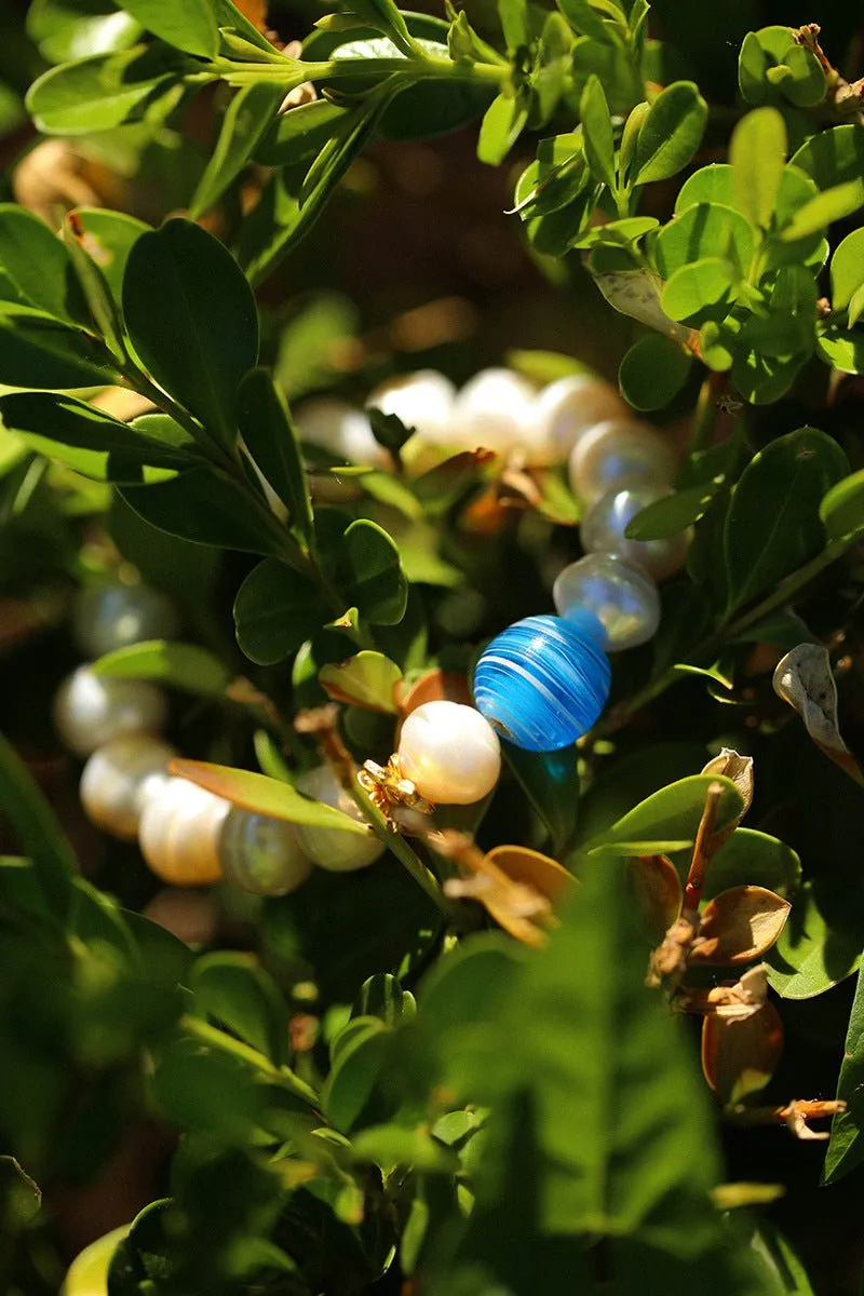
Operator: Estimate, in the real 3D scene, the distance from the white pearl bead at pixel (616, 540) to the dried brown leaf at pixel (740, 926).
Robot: 4.0 centimeters.
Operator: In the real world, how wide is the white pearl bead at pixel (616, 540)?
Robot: 1.0 centimeters.
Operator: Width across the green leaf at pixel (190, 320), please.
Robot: 1.0 centimeters.
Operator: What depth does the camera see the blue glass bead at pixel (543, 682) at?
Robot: 15.5 centimeters.
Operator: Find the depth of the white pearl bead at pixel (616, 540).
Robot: 17.1 centimeters.
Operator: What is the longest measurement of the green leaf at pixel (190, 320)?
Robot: 1.9 centimeters.
